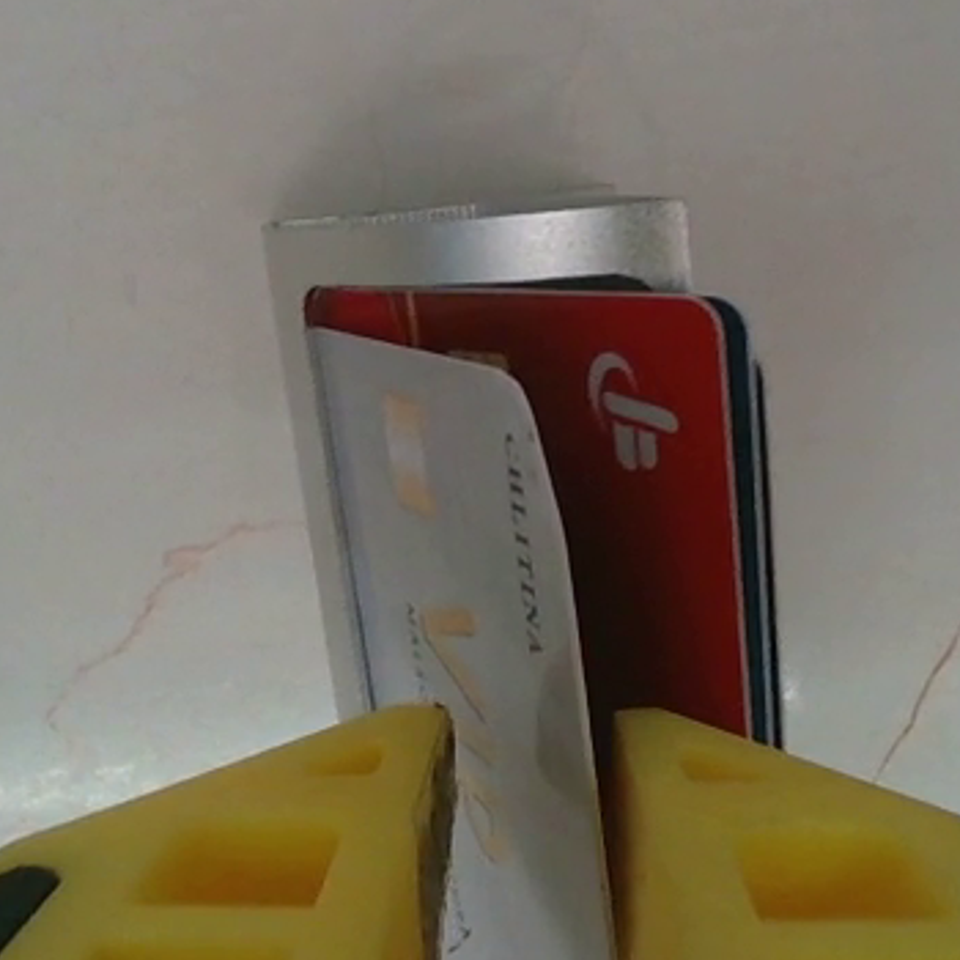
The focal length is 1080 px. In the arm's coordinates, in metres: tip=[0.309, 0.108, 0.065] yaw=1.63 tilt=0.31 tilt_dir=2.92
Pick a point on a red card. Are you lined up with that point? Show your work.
Red card: pixel (676, 511)
Going straight down, the gripper lands at: (534, 758)
Error right in the picture: about 0.011 m
Error up in the picture: about 0.022 m
Picture right, in the arm's axes = (cos(yaw), sin(yaw)) = (cos(1.63), sin(1.63)) = (-0.059, 0.998)
Picture up, in the arm's axes = (-sin(yaw), cos(yaw)) = (-0.998, -0.059)
Move = error right * picture right + error up * picture up = 0.011 * (-0.059, 0.998) + 0.022 * (-0.998, -0.059) = (-0.023, 0.010) m
Target = tip + move = (0.309, 0.108) + (-0.023, 0.010) = (0.286, 0.118) m
Length of the move = sqrt((-0.023)^2 + 0.010^2) = 0.025 m
Lined up (within 0.02 m)? 0.025 >= 0.02, so no
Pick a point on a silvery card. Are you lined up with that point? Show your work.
Silvery card: pixel (470, 237)
Going straight down, the gripper lands at: (534, 758)
Error right in the picture: about -0.004 m
Error up in the picture: about 0.044 m
Picture right, in the arm's axes = (cos(yaw), sin(yaw)) = (cos(1.63), sin(1.63)) = (-0.059, 0.998)
Picture up, in the arm's axes = (-sin(yaw), cos(yaw)) = (-0.998, -0.059)
Move = error right * picture right + error up * picture up = -0.004 * (-0.059, 0.998) + 0.044 * (-0.998, -0.059) = (-0.044, -0.007) m
Target = tip + move = (0.309, 0.108) + (-0.044, -0.007) = (0.265, 0.101) m
Length of the move = sqrt((-0.044)^2 + (-0.007)^2) = 0.045 m
Lined up (within 0.02 m)? 0.045 >= 0.02, so no
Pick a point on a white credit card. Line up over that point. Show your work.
White credit card: pixel (470, 566)
Going straight down, the gripper lands at: (534, 758)
Error right in the picture: about -0.005 m
Error up in the picture: about 0.015 m
Picture right, in the arm's axes = (cos(yaw), sin(yaw)) = (cos(1.63), sin(1.63)) = (-0.059, 0.998)
Picture up, in the arm's axes = (-sin(yaw), cos(yaw)) = (-0.998, -0.059)
Move = error right * picture right + error up * picture up = -0.005 * (-0.059, 0.998) + 0.015 * (-0.998, -0.059) = (-0.015, -0.006) m
Target = tip + move = (0.309, 0.108) + (-0.015, -0.006) = (0.294, 0.102) m
Length of the move = sqrt((-0.015)^2 + (-0.006)^2) = 0.016 m
Lined up before the move (within 0.02 m)? 0.016 < 0.02, so yes
